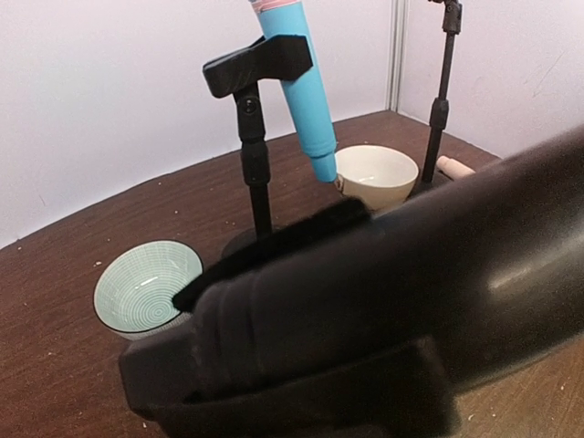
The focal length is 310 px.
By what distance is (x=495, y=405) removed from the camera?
20.0 cm

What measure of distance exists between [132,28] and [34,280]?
425mm

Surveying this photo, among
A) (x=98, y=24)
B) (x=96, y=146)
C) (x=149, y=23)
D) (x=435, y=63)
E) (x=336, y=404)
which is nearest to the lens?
(x=336, y=404)

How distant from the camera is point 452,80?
63.8cm

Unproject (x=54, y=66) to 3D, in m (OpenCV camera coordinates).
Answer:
(-0.396, -0.261, 0.338)

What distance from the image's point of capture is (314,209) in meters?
0.426

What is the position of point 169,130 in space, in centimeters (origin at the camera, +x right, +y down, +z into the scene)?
(-24.4, -18.3, 52.0)

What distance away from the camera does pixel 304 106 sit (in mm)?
231

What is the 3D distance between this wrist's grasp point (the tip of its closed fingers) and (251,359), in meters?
0.065

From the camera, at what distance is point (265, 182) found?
27.3cm

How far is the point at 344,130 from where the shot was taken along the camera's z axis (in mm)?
652

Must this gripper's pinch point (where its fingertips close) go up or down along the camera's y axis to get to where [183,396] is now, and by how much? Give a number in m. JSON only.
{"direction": "up", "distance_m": 0.026}

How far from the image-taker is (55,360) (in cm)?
23.6

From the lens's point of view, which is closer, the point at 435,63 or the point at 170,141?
the point at 170,141

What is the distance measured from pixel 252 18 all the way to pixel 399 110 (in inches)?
19.70

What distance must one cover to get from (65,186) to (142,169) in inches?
6.14

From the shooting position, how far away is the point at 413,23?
2.111 ft

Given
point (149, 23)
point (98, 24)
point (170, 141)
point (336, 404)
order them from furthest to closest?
point (170, 141), point (149, 23), point (98, 24), point (336, 404)

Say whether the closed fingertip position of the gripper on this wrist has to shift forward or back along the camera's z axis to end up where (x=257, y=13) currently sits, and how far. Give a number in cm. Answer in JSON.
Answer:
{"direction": "forward", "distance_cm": 8.9}

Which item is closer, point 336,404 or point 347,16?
point 336,404

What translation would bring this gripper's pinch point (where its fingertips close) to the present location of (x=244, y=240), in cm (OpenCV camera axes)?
(-6.6, -3.9, 26.2)

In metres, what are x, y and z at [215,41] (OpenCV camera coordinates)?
(-0.155, -0.343, 0.480)

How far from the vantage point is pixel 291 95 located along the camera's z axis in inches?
8.88

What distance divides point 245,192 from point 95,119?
0.993ft

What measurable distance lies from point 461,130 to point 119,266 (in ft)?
2.526

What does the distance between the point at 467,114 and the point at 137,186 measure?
74.9 cm

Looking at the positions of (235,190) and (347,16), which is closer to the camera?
(235,190)
